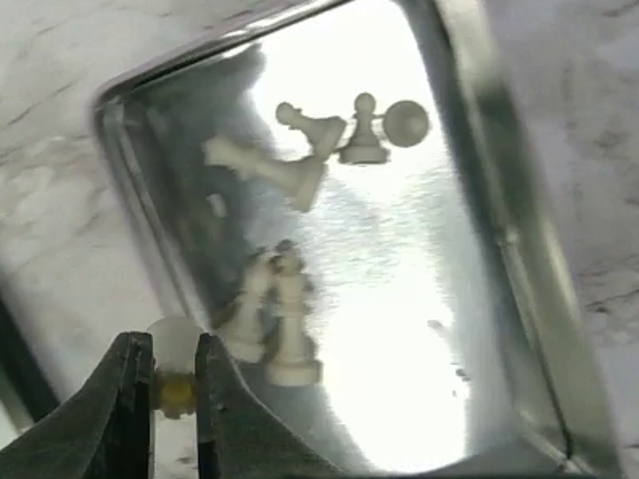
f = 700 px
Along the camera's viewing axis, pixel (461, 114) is 251 mm out.
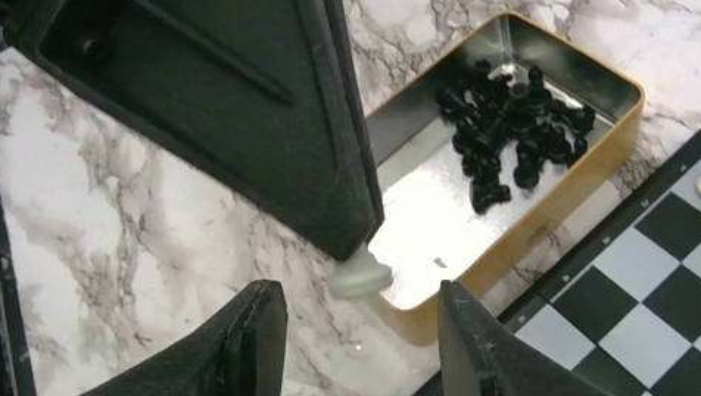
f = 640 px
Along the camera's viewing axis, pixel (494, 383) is 83 mm out.
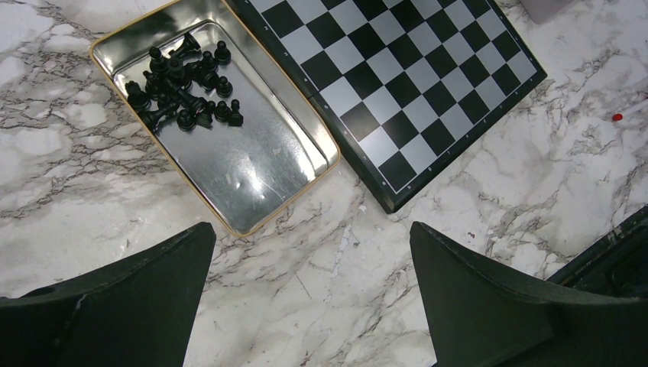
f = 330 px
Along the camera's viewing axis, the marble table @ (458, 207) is 371 mm out.
